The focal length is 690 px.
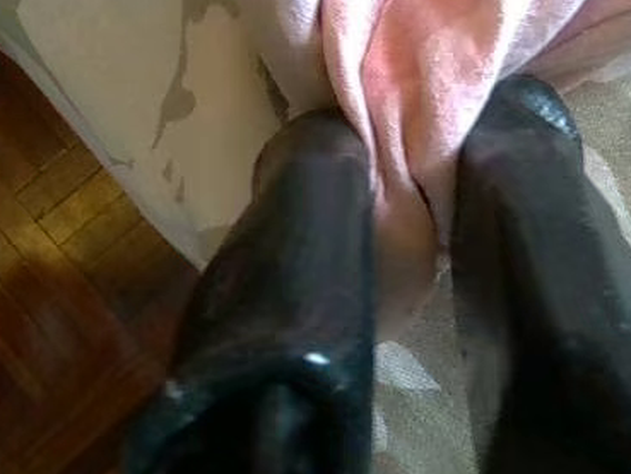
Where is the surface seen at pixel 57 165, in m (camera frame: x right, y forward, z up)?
(-0.205, 0.566, 0.058)

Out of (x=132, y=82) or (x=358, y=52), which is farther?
(x=132, y=82)

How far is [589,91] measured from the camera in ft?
0.32

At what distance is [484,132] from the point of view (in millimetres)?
76

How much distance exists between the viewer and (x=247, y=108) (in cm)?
9.1

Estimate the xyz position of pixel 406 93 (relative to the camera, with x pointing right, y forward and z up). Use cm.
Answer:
(1.1, 8.1, 1.7)

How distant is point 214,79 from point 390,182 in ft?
0.10

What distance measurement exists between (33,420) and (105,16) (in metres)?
0.51

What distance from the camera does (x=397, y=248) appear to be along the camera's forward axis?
87 millimetres

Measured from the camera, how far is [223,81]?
92mm

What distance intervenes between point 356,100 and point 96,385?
519 mm

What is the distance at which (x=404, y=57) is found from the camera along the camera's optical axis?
8.2 cm

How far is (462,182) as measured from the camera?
76 millimetres

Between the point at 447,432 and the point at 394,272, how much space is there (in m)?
0.03

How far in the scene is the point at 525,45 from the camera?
0.274 feet

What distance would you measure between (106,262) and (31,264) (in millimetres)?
57

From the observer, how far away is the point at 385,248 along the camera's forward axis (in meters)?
0.09

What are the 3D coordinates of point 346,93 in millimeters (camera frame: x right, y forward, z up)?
(4, 82, 17)

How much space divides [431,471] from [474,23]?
0.07 m

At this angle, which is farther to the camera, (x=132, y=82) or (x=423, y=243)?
(x=132, y=82)
